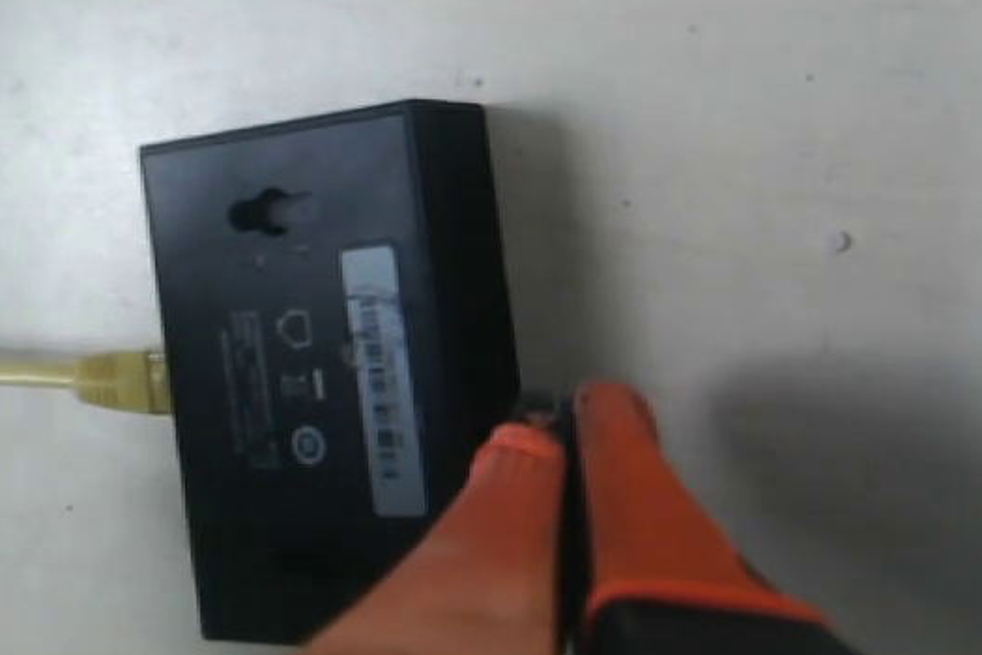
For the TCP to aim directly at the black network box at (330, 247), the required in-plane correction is 0.036 meters to the left and 0.019 meters up.
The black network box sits 0.137 meters from the camera.
